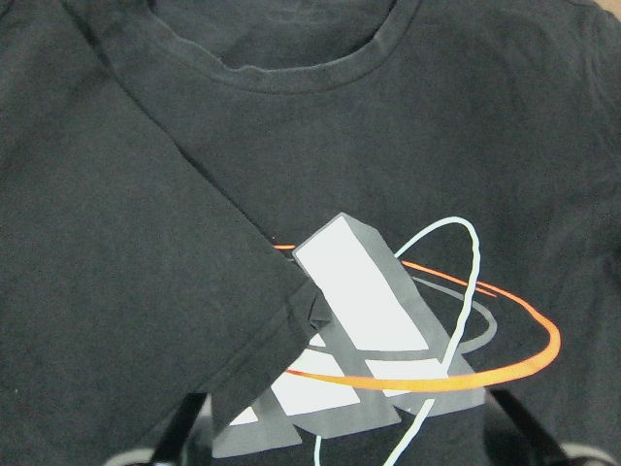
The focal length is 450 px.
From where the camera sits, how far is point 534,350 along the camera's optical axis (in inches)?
9.94

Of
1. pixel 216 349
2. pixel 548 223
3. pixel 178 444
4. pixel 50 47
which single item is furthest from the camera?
pixel 548 223

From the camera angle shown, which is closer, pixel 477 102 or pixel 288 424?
pixel 288 424

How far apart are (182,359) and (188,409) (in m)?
0.093

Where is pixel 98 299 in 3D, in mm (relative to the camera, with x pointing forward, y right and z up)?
(216, -101, -30)

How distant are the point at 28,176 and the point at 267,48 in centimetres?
14.9

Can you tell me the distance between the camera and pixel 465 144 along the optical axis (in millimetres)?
276

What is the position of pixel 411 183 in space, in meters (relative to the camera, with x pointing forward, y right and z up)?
(0.263, 0.059, 0.030)

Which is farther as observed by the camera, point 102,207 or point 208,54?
point 208,54

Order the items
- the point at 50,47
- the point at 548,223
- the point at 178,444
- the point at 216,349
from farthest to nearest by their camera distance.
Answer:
1. the point at 548,223
2. the point at 50,47
3. the point at 216,349
4. the point at 178,444

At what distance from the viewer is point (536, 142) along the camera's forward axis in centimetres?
28.7

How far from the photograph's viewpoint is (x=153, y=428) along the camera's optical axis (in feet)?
0.674

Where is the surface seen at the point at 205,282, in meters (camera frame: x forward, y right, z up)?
(0.221, -0.052, -0.023)

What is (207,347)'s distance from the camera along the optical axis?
0.702ft

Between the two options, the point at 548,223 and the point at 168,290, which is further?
the point at 548,223

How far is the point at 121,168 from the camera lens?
233mm

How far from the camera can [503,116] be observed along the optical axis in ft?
0.939

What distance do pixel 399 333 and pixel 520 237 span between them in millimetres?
100

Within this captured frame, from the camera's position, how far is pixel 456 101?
282 millimetres

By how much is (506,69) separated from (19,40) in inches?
11.41

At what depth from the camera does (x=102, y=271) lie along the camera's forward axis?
0.219 m

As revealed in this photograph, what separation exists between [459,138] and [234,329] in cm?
17.6

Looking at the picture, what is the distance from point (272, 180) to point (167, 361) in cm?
10.7
